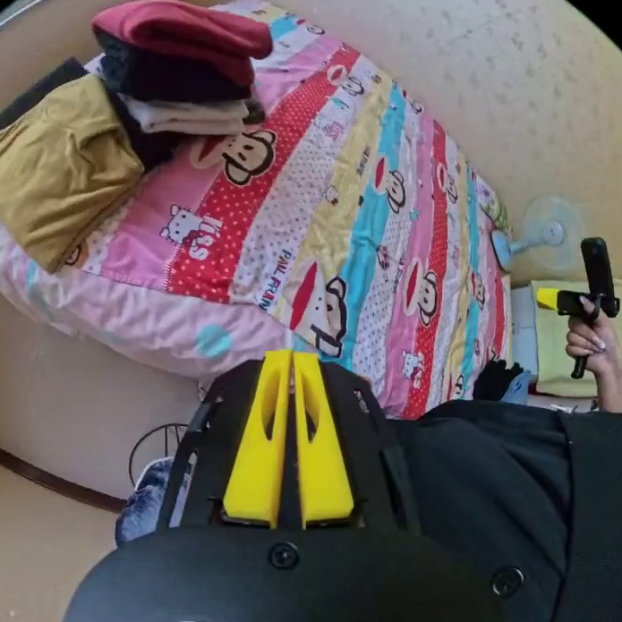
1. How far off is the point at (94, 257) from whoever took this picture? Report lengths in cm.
Depth: 27.7 centimeters.
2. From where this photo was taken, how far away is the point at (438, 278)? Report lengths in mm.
Roughly 698 millimeters.
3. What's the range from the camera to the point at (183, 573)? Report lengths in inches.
I'd estimate 1.2 inches.
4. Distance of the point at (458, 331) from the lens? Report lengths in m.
Its depth is about 0.721 meters.
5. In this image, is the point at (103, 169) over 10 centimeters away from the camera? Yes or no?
Yes
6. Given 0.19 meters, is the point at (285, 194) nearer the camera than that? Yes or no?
No
